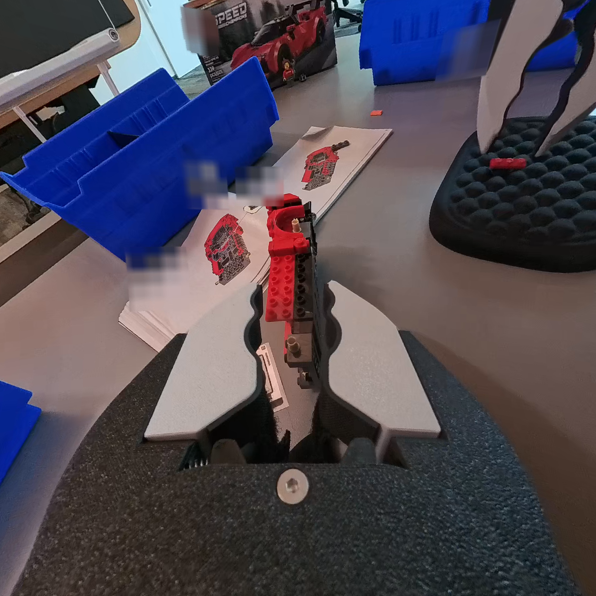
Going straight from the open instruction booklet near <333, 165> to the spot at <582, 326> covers 11.0 in.
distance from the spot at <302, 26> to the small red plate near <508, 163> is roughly 20.1 in
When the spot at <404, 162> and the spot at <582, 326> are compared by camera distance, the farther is the spot at <404, 162>.
